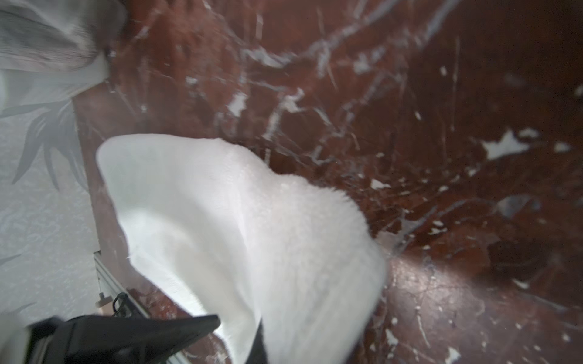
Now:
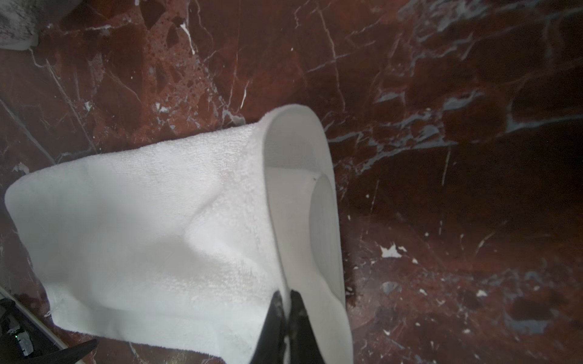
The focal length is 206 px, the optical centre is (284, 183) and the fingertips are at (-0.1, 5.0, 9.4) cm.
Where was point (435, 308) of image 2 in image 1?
out of view
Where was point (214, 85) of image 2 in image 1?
[230, 29]
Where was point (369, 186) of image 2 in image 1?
[443, 56]
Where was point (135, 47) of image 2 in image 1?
[164, 33]
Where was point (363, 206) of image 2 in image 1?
[440, 90]
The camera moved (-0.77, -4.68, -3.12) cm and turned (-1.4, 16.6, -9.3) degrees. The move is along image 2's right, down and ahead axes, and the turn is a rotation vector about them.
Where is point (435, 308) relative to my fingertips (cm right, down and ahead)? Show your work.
Same point in image 1: out of view, so can't triangulate
Depth: about 13.0 cm
Right of the camera: about 9.6 cm
Down from the camera: about 7.4 cm
From the fingertips = (right, down, depth) - fingertips = (9.6, 7.4, 13.0) - (-0.1, 5.0, 9.4) = (9.7, 2.4, 3.6) cm
Between the fingers? no
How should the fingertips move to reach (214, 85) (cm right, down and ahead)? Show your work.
Same point in image 1: (230, 29)
Lens distortion: small
With the camera's turn undone = (230, 29) rotated by (1.4, -16.6, 9.3) degrees = (189, -10)
Shift in y = -10 - 85 = -95 px
Pixels from centre = -10 - 183 = -193 px
Depth = (focal length * move down - pixels from centre * move ahead) / shift = (206 * (-4.68) - (-193) * (-3.12)) / (-95) = (-964.08 - 602.16) / (-95) = -1566.24 / (-95) = 16.5 cm
Right of the camera: about -5.6 cm
Down from the camera: about -7.4 cm
From the fingertips = (right, down, depth) - fingertips = (-5.6, -7.4, 16.5) - (-0.1, 5.0, 9.4) = (-5.5, -12.4, 7.1) cm
Between the fingers? no
